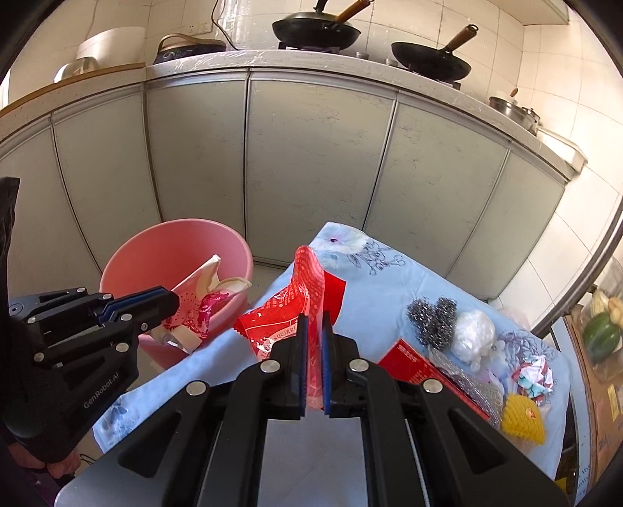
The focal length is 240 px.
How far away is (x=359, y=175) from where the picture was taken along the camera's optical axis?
658 mm

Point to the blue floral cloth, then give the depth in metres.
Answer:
(374, 269), 0.331 metres

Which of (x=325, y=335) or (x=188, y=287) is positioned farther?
(x=188, y=287)

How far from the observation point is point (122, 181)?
21.95 inches

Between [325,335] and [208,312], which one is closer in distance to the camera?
[325,335]

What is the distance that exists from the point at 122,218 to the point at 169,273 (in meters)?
0.46

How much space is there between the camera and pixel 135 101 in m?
0.48

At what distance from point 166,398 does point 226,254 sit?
0.24 meters

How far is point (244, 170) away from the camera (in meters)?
0.68

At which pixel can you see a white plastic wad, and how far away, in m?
(473, 335), 0.219 m

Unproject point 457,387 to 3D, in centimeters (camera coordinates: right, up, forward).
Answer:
(13.5, -12.1, 17.0)

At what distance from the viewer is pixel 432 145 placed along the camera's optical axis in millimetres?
558

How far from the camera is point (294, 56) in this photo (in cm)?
44.0

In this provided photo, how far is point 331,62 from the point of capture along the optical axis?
44.5 cm

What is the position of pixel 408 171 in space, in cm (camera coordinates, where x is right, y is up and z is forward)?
(27.6, 24.8, 62.4)

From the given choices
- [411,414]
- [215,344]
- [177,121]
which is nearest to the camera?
[411,414]

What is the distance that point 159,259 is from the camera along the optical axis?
1.154 ft

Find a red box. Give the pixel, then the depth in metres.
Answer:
(413, 365), 0.197 metres

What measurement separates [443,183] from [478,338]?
55.9 cm

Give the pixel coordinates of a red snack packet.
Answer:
(288, 312)

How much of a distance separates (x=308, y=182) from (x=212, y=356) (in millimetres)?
590
